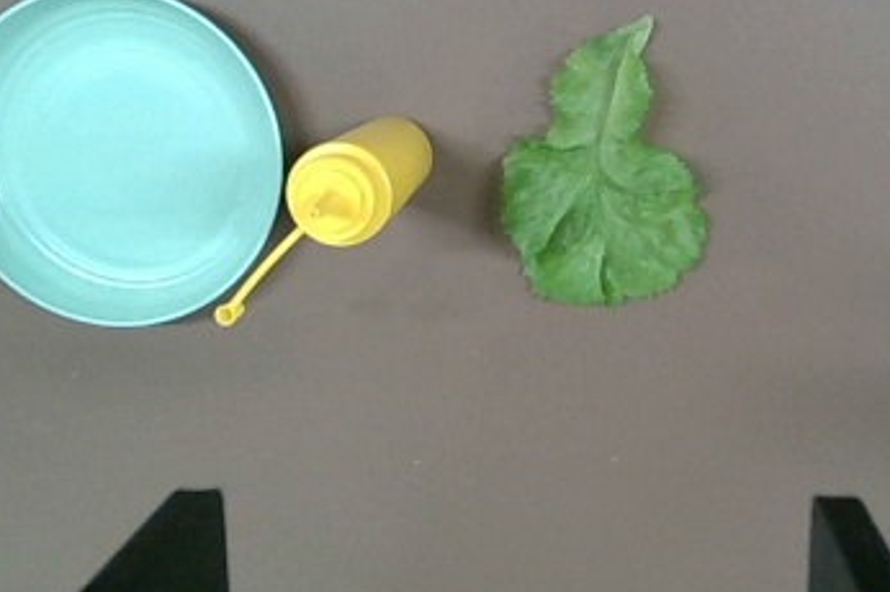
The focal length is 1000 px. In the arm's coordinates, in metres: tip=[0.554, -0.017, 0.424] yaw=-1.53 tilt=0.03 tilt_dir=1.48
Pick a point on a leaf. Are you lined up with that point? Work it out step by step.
Leaf: at (600, 214)
Where the gripper would land: (587, 179)
Error right in the picture ≈ 0.007 m
Error up in the picture ≈ -0.021 m
Picture right, in the arm's axes = (cos(yaw), sin(yaw)) = (cos(-1.53), sin(-1.53)) = (0.041, -0.999)
Picture up, in the arm's axes = (-sin(yaw), cos(yaw)) = (0.999, 0.041)
Move = error right × picture right + error up × picture up = 0.007 × (0.041, -0.999) + (-0.021) × (0.999, 0.041) = (-0.021, -0.008) m
Goal = tip + move = (0.554, -0.017) + (-0.021, -0.008) = (0.533, -0.025) m
Distance to move = √((-0.021)² + (-0.008)²) = 0.022 m
Lined up (within 0.02 m)? 0.022 ≥ 0.02, so no
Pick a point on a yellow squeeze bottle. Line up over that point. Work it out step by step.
Yellow squeeze bottle: at (356, 178)
Where the gripper would land: (587, 179)
Error right in the picture ≈ -0.097 m
Error up in the picture ≈ 0.020 m
Picture right, in the arm's axes = (cos(yaw), sin(yaw)) = (cos(-1.53), sin(-1.53)) = (0.041, -0.999)
Picture up, in the arm's axes = (-sin(yaw), cos(yaw)) = (0.999, 0.041)
Move = error right × picture right + error up × picture up = -0.097 × (0.041, -0.999) + 0.020 × (0.999, 0.041) = (0.016, 0.098) m
Goal = tip + move = (0.554, -0.017) + (0.016, 0.098) = (0.570, 0.081) m
Distance to move = √(0.016² + 0.098²) = 0.099 m
Already lined up (within 0.02 m)? 0.099 ≥ 0.02, so no
